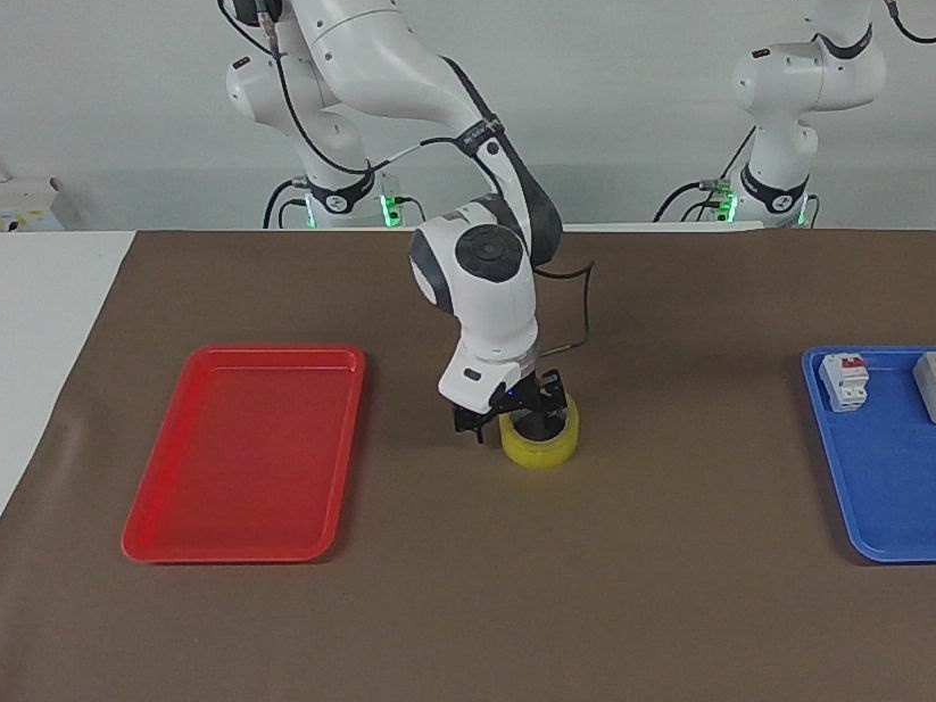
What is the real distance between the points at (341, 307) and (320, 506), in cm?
35.4
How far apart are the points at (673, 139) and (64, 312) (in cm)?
141.3
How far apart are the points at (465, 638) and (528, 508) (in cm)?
18.3
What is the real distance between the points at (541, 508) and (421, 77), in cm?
54.8
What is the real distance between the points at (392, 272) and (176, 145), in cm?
102.3
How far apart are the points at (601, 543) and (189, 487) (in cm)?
55.9
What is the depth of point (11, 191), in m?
1.85
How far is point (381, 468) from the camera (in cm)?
96.7
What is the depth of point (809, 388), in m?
1.04
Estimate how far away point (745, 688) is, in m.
0.81
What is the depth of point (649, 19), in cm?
158.3
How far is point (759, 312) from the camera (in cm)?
114.5
